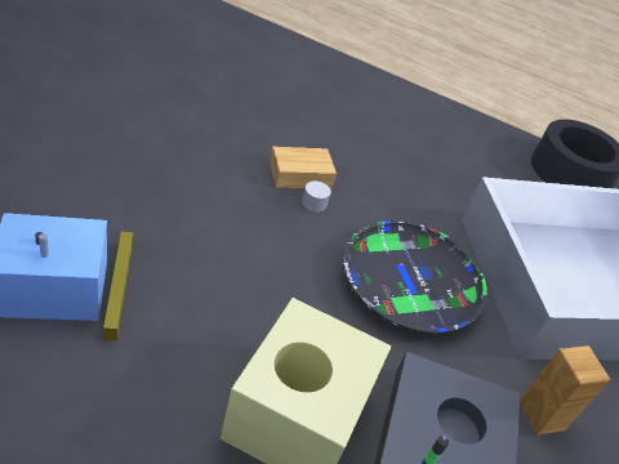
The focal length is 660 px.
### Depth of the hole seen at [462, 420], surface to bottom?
approximately 0.016 m

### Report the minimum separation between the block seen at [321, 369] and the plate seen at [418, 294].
approximately 0.070 m

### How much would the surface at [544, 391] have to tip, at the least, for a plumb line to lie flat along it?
approximately 0°

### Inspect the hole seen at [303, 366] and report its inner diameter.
approximately 0.043 m

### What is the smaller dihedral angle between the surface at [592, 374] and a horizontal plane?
approximately 1°

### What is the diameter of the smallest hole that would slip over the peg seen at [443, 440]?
approximately 0.008 m

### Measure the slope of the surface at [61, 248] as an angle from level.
approximately 0°

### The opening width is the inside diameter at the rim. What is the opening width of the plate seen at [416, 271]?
approximately 0.138 m

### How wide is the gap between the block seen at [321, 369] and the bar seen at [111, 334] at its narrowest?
approximately 0.114 m

